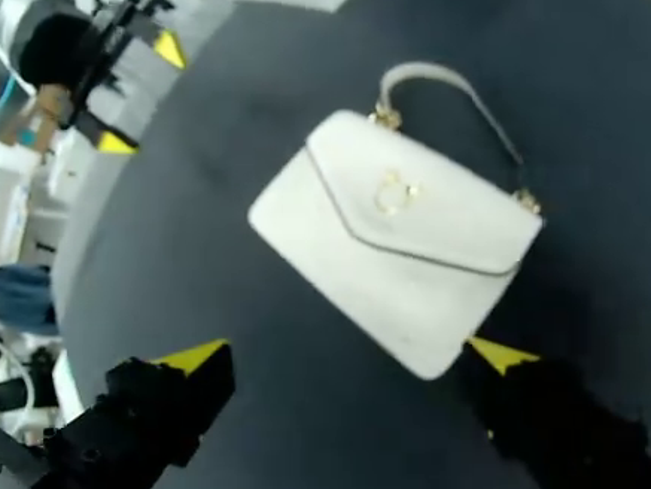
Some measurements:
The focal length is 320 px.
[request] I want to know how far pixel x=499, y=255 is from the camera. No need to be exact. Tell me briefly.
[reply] 17 cm.
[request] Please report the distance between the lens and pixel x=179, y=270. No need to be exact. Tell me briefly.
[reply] 39 cm from the camera.
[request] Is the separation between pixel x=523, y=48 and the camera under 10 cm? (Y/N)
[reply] N.
